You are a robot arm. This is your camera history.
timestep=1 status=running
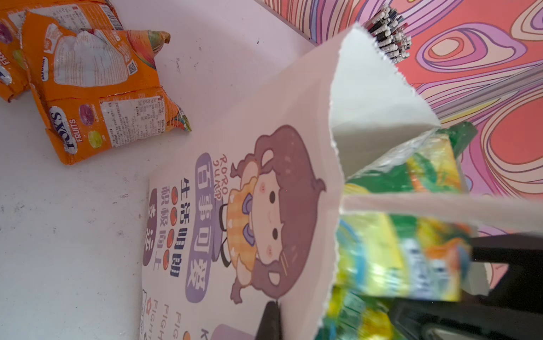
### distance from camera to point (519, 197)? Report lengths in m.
It's 0.628m away.

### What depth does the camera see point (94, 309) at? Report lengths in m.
Close to 0.232m.

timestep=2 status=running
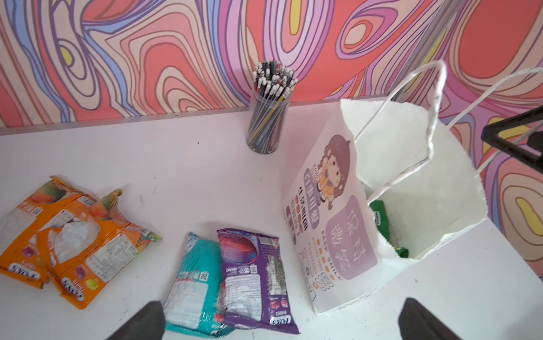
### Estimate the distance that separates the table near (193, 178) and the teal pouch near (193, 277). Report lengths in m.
Around 0.210m.

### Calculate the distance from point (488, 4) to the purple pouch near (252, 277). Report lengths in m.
Estimated: 0.831m.

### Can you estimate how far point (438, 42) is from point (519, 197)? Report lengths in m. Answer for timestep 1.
Roughly 0.454m.

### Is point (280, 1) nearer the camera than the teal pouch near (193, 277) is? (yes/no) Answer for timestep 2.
No.

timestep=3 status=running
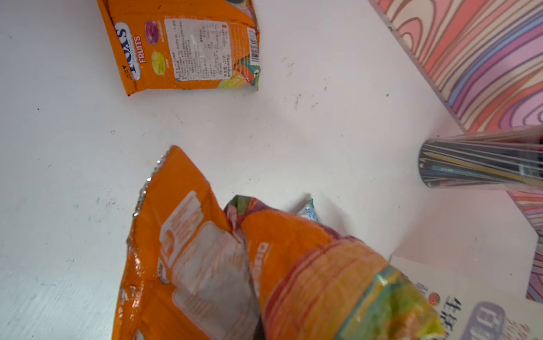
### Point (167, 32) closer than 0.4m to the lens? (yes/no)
Yes.

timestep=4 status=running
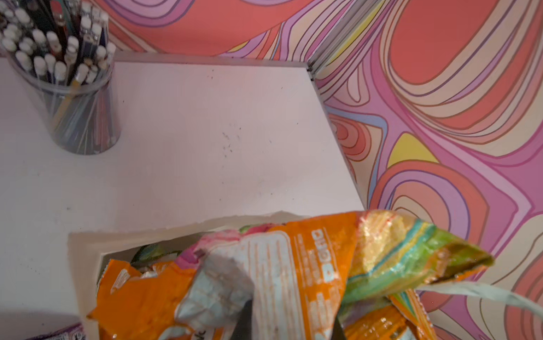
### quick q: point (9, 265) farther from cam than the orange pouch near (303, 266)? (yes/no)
Yes.

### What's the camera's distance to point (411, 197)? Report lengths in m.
Maybe 0.557m.

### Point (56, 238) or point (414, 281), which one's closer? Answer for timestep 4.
Point (414, 281), it seems.

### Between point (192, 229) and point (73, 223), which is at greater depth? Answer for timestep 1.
Farther: point (73, 223)

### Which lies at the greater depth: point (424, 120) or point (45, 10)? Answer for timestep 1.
Point (45, 10) is the farther one.

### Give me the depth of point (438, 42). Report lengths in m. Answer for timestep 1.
It's about 0.604m away.

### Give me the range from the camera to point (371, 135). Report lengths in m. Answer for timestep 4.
I'd say 0.617m.

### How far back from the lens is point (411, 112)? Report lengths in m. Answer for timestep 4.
0.527m from the camera.

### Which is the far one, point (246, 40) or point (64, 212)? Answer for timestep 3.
The farther one is point (246, 40).

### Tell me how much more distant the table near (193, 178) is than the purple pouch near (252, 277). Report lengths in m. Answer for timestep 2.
0.156m farther.

